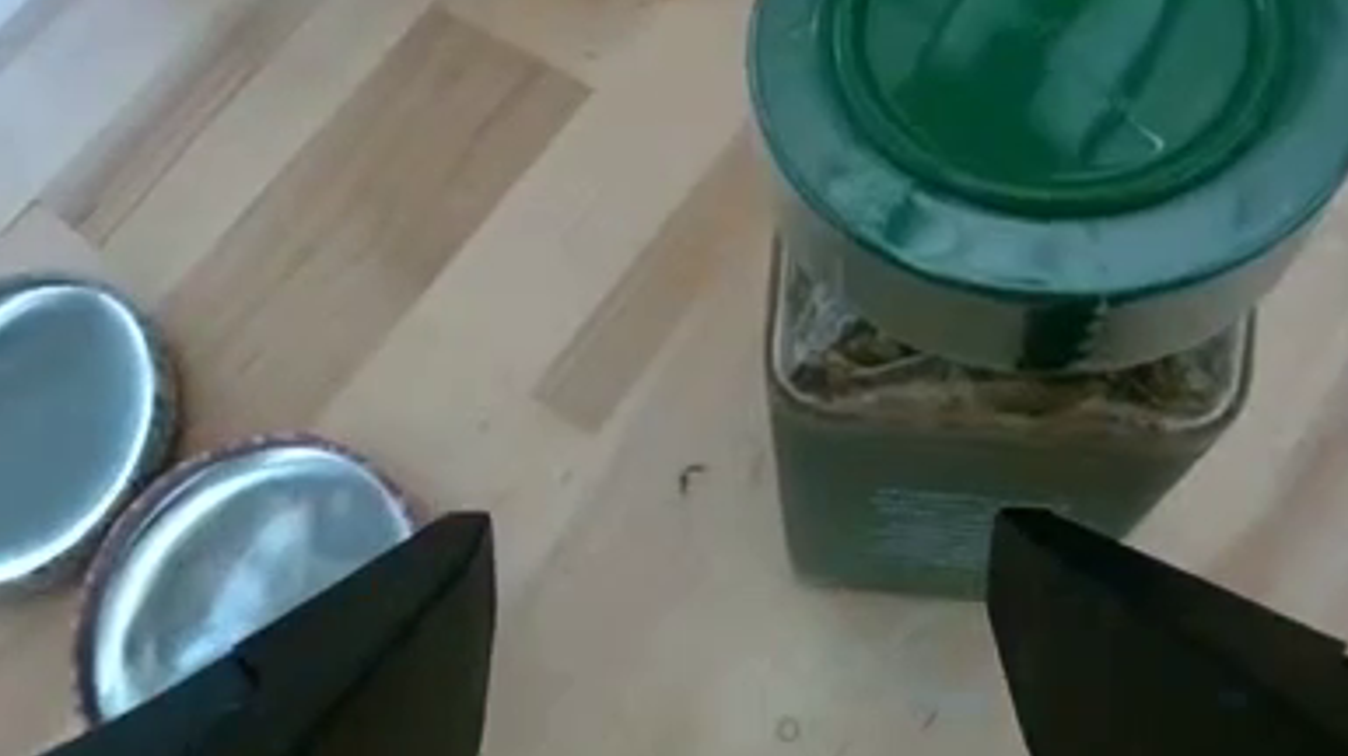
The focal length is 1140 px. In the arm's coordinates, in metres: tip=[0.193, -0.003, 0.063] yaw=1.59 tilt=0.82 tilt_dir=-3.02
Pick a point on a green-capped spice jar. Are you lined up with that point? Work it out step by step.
Green-capped spice jar: pixel (1020, 190)
Where the gripper would land if it went straight down: (733, 707)
Error right in the image ≈ 0.023 m
Error up in the image ≈ 0.015 m
Image right, in the arm's axes = (cos(yaw), sin(yaw)) = (cos(1.59), sin(1.59)) = (-0.019, 1.000)
Image up, in the arm's axes = (-sin(yaw), cos(yaw)) = (-1.000, -0.019)
Move = error right × image right + error up × image up = 0.023 × (-0.019, 1.000) + 0.015 × (-1.000, -0.019) = (-0.015, 0.023) m
Target = tip + move = (0.193, -0.003) + (-0.015, 0.023) = (0.178, 0.020) m
Length of the move = √((-0.015)² + 0.023²) = 0.027 m
Lined up (within 0.02 m)? 0.027 ≥ 0.02, so no
